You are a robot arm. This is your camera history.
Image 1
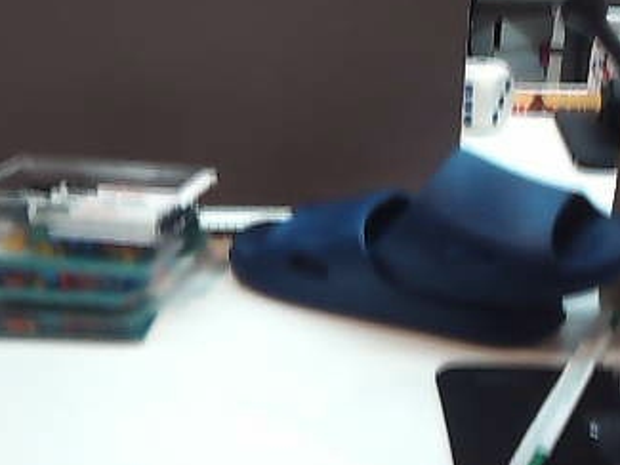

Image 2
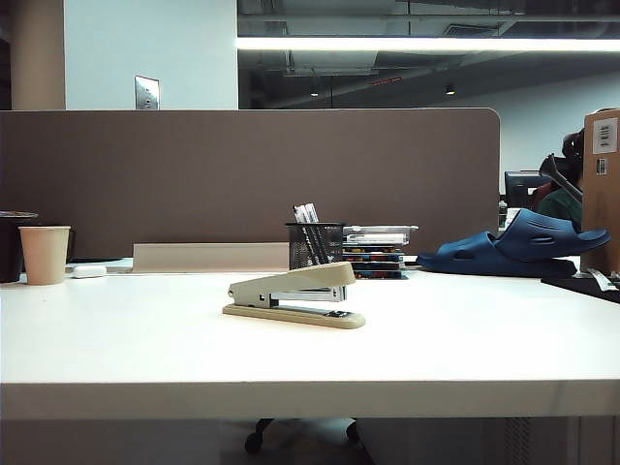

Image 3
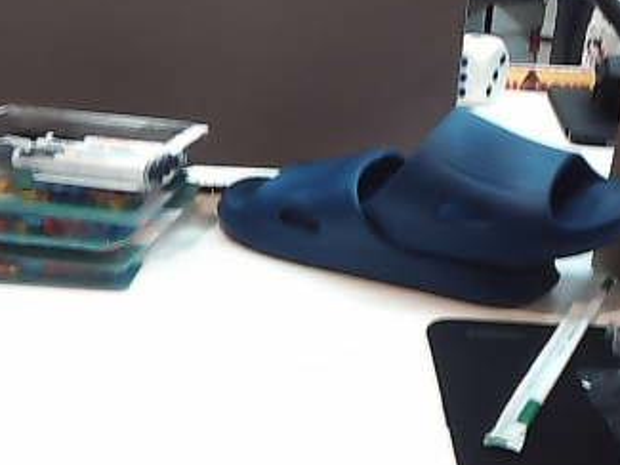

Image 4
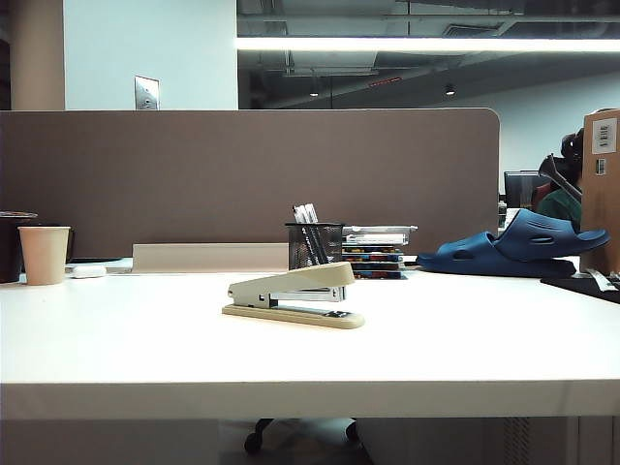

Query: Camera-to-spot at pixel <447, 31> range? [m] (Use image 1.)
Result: 0.75 m
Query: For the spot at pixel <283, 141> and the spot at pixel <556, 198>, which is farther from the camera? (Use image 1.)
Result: the spot at pixel <283, 141>
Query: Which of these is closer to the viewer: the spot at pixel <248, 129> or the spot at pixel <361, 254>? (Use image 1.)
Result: the spot at pixel <361, 254>
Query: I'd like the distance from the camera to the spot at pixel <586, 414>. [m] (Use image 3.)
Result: 0.46 m
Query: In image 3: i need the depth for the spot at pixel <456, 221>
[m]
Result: 0.58 m
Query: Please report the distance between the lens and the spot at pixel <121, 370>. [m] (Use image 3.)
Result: 0.49 m
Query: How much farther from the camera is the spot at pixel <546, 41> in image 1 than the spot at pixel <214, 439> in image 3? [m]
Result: 3.21 m
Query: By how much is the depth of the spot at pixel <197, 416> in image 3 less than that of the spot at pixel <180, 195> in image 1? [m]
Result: 0.20 m
